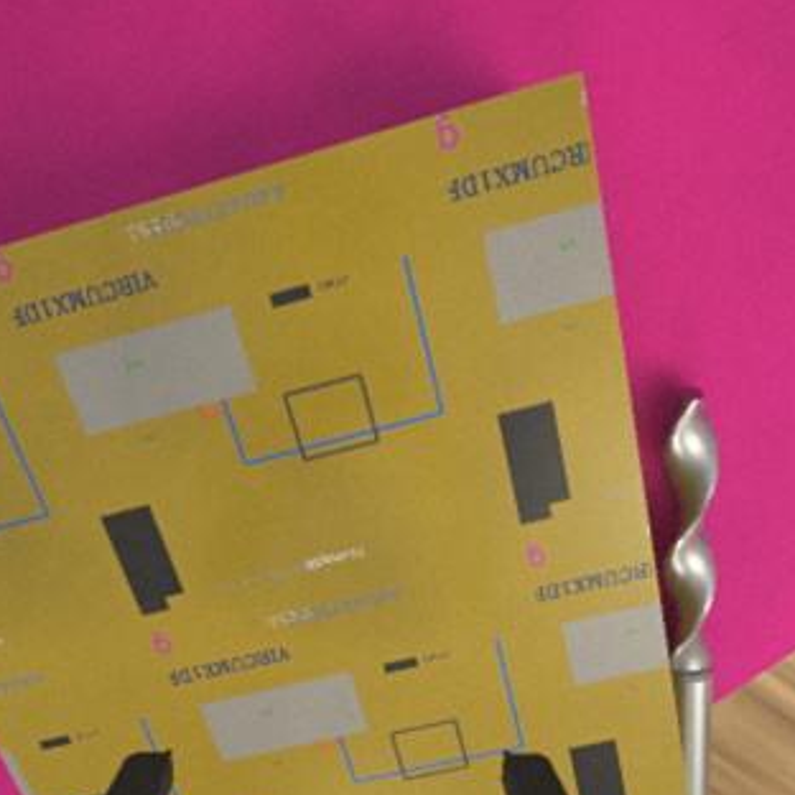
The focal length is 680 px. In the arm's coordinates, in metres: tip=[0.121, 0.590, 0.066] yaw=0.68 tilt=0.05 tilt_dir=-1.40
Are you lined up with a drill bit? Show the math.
Drill bit: at (691, 592)
Going straight down, the gripper lands at: (343, 659)
Error right in the image ≈ 0.077 m
Error up in the image ≈ 0.001 m
Image right, in the arm's axes = (cos(yaw), sin(yaw)) = (cos(0.68), sin(0.68)) = (0.778, 0.629)
Image up, in the arm's axes = (-sin(yaw), cos(yaw)) = (-0.629, 0.778)
Move = error right × image right + error up × image up = 0.077 × (0.778, 0.629) + 0.001 × (-0.629, 0.778) = (0.059, 0.049) m
Goal = tip + move = (0.121, 0.590) + (0.059, 0.049) = (0.180, 0.639) m
Distance to move = √(0.059² + 0.049²) = 0.077 m
Lined up (within 0.02 m)? 0.077 ≥ 0.02, so no
